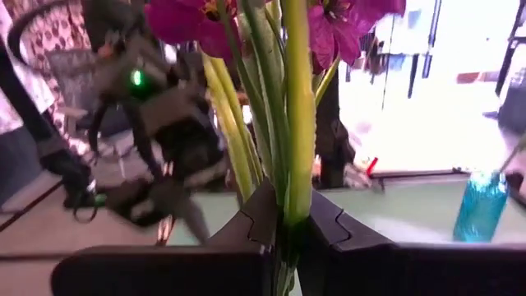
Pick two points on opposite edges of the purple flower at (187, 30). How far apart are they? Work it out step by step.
Physical size ≈ 2.6 cm
Opposite edges: (152, 30), (224, 30)
Apparent size = 224 - 152 = 72 px
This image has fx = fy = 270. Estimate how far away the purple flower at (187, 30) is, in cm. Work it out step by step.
Depth = focal length × physical size / apparent size = 270 × 2.6 / 72 = 9.8 cm
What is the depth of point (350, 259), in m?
0.052
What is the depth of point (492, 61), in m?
3.622
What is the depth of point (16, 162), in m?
2.202
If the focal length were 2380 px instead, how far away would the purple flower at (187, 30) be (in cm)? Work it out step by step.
Depth = focal length × physical size / apparent size = 2380 × 2.6 / 72 = 85.9 cm
